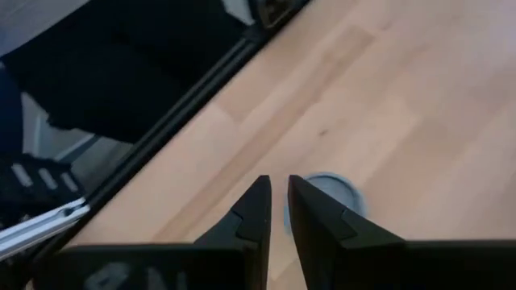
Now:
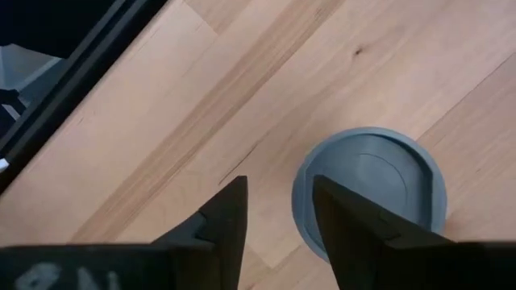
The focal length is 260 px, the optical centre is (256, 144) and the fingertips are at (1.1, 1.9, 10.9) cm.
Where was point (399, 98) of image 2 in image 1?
[347, 161]
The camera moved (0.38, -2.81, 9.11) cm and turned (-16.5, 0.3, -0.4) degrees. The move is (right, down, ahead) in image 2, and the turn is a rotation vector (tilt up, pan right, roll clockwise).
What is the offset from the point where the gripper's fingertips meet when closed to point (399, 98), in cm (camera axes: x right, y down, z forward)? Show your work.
Same point in image 1: (347, 161)
Lens distortion: small
Corrected for the turn = (347, 161) rotated by (16.5, -0.3, 0.4) degrees = (348, 86)
Parallax in x = 348 - 399 = -51 px
Pixels from centre = 348 - 256 = 92 px
Depth = (focal length * move right - pixels from centre * move ahead) / parallax = (260 * 0.38 - 92 * 9.11) / (-51) = (98.8 - 838.12) / (-51) = -739.32 / (-51) = 14.5 cm
Right of the camera = (x - centre x) * depth / focal length = (399 - 256) * 14.5 / 260 = 8.0 cm
Down from the camera = (y - centre y) * depth / focal length = (98 - 144) * 14.5 / 260 = -2.6 cm
Offset = (right, down, depth) - fingertips = (8.0, -2.6, 14.5) - (1.1, 1.9, 10.9) = (6.9, -4.5, 3.6) cm
Is that point where the fingertips would close? no
